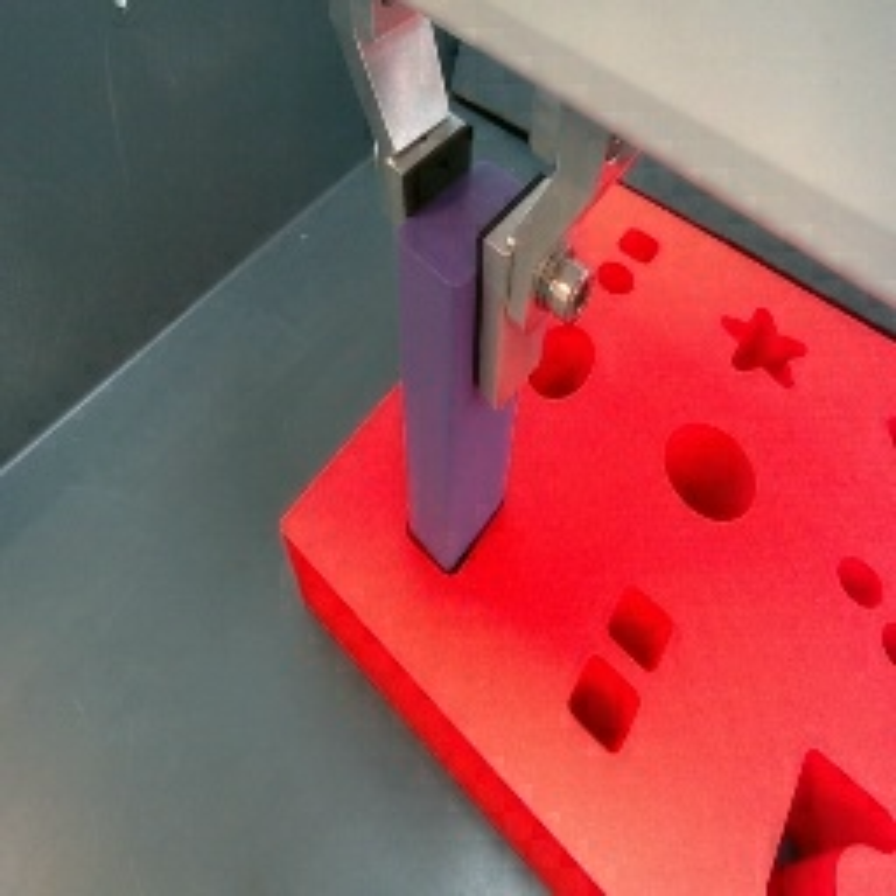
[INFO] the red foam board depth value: 18 centimeters
